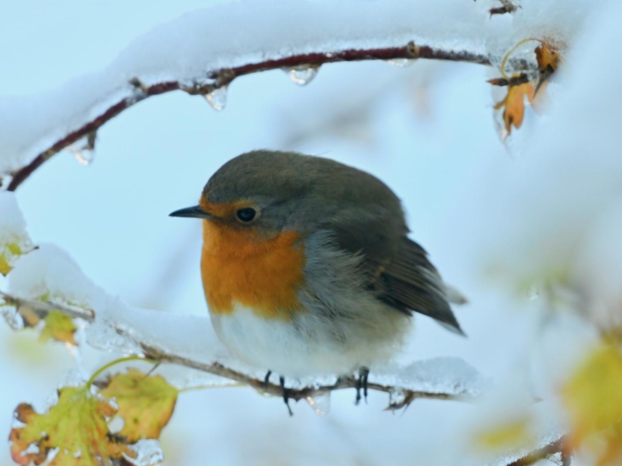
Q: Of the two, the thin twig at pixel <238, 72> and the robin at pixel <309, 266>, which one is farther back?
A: The more distant is the robin.
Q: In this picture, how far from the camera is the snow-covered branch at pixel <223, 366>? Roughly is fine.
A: Approximately 45cm.
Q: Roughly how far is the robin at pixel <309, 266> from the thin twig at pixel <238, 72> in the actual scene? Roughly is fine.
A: Around 12cm.
